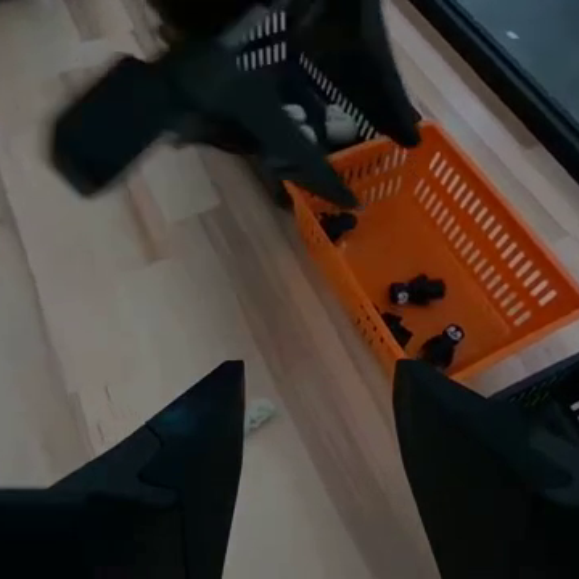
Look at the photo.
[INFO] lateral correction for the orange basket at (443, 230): 11.0 centimeters to the right
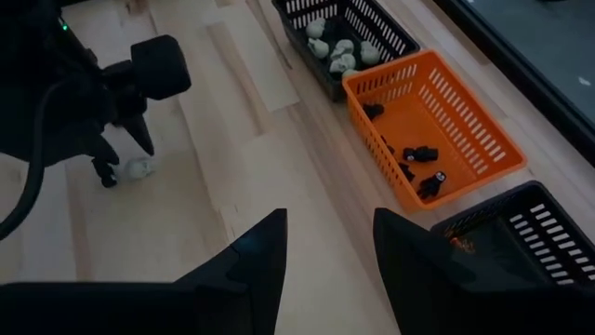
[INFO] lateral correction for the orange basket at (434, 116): 14.4 centimeters to the right
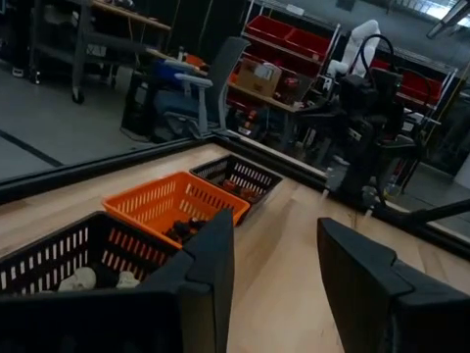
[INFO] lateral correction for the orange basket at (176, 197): 13.4 centimeters to the left
